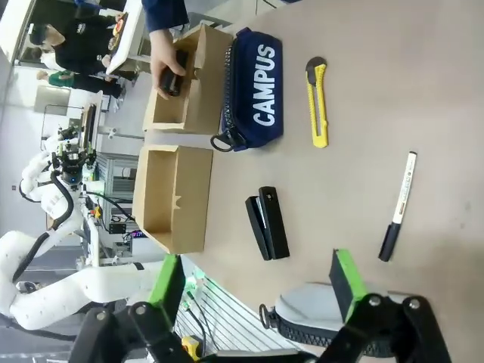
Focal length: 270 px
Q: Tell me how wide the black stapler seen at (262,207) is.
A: 5.3 centimeters
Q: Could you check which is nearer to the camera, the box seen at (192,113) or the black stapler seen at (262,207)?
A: The black stapler
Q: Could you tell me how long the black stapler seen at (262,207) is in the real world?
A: 11.4 centimeters
